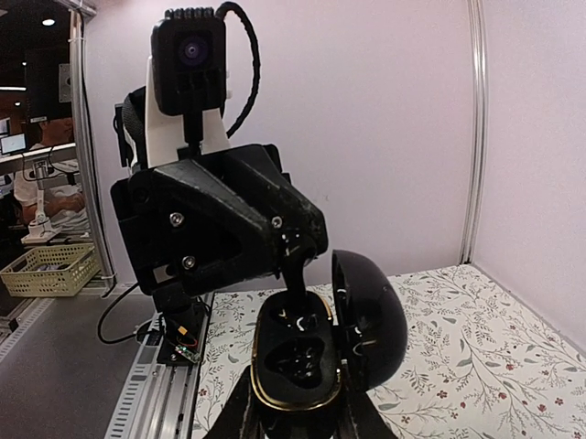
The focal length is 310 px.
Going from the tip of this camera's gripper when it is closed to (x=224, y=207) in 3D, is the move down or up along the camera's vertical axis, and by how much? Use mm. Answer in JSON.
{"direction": "up", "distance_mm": 56}

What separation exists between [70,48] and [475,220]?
46.40 inches

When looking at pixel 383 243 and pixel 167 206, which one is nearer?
pixel 167 206

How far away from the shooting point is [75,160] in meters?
0.74

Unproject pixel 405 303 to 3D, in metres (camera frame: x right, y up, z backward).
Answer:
(0.249, -0.191, -0.653)

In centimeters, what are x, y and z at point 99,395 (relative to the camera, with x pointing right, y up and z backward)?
(-32.5, -29.7, -39.3)

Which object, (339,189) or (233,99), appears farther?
(339,189)

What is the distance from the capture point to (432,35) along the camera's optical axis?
2.158 ft

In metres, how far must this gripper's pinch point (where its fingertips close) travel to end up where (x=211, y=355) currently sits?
0.49

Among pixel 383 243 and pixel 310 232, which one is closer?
pixel 310 232

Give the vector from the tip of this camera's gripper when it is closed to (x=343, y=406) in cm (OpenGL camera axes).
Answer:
(1.0, 0.8, 3.0)

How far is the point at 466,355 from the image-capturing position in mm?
468

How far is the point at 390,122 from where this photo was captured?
0.72m

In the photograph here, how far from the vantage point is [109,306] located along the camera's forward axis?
649 millimetres

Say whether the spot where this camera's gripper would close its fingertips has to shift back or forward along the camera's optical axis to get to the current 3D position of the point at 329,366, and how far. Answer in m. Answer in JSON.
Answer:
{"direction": "back", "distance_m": 0.022}

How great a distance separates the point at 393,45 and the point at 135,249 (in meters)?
0.75

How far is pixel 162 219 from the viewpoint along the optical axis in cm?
13.3

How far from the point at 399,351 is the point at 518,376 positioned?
52.9 centimetres

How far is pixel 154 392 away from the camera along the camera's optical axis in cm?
41.8

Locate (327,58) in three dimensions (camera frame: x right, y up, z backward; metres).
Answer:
(0.077, 0.369, -0.658)

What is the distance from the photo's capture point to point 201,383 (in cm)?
44.9

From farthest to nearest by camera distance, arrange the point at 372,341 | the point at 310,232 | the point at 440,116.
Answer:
the point at 440,116
the point at 310,232
the point at 372,341

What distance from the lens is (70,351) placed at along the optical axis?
19.01 inches

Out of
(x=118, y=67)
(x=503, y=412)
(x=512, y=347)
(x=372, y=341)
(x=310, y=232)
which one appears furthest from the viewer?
(x=118, y=67)

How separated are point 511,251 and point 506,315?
185 mm

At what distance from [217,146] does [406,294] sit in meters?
0.64

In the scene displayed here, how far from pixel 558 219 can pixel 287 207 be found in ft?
2.25
